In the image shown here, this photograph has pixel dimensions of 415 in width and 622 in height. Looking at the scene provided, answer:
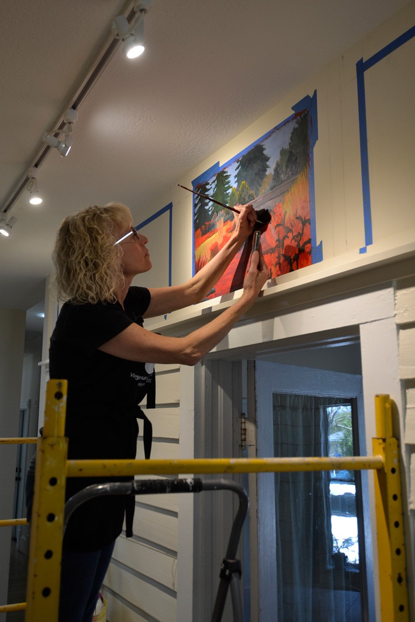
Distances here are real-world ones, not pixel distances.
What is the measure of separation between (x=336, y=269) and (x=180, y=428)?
4.06 ft

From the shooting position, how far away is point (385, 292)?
1.54m

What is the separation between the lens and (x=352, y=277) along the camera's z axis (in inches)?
65.0

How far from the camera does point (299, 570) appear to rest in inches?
110

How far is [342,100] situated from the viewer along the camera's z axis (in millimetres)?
1803

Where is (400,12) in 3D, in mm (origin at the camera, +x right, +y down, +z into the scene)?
(603, -932, 1625)

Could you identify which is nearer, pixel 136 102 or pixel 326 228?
pixel 326 228

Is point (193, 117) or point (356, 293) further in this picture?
point (193, 117)

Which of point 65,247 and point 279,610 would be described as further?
point 279,610

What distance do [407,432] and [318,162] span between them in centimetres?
100

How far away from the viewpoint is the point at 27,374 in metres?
9.09

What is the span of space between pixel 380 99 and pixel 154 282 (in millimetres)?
1697

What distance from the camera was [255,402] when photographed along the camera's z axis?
8.14 feet

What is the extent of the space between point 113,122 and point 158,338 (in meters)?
1.19

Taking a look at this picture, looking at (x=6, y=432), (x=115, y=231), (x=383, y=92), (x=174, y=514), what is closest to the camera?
(x=383, y=92)

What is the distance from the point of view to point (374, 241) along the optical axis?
1.62 meters

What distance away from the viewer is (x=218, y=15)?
1.69 m

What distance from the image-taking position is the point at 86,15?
169 cm

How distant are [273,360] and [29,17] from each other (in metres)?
1.77

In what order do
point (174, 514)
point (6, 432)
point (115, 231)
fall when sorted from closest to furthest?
1. point (115, 231)
2. point (174, 514)
3. point (6, 432)

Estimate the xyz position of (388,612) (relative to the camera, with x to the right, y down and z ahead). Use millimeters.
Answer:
(461, 765, 1322)

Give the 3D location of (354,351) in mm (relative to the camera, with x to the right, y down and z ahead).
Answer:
(925, 254, 3281)

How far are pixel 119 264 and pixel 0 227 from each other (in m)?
1.81
